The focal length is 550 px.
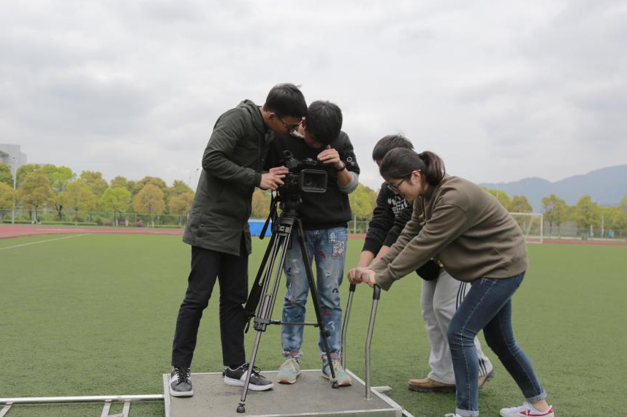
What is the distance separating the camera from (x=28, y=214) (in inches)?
2411

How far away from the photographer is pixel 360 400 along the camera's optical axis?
322cm

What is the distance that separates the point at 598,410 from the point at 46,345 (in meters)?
4.32

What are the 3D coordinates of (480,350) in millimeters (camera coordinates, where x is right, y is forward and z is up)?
(1154, 3909, -985)

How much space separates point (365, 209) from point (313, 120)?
71858 millimetres

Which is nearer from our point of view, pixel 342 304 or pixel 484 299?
pixel 484 299

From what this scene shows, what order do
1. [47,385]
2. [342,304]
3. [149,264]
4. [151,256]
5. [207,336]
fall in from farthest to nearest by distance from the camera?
1. [151,256]
2. [149,264]
3. [342,304]
4. [207,336]
5. [47,385]

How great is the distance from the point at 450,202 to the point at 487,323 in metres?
0.82

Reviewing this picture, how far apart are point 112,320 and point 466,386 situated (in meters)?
4.30

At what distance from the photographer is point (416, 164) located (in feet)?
9.97

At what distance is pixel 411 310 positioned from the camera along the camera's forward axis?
746 centimetres

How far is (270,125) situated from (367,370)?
1.54 metres

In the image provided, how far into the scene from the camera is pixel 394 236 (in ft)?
12.9

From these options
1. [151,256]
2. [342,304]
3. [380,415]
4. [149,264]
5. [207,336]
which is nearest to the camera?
[380,415]

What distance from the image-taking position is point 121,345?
495cm

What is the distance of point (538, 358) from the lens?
4992mm

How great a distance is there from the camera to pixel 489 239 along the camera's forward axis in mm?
3090

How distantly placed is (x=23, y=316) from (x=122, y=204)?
6954 cm

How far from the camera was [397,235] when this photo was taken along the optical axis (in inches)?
155

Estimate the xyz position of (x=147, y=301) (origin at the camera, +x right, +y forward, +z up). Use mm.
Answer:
(-2290, 7594, -1282)

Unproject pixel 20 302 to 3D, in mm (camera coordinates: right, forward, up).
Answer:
(-3785, 7032, -1219)

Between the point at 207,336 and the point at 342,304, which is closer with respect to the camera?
the point at 207,336

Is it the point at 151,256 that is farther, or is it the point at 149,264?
the point at 151,256
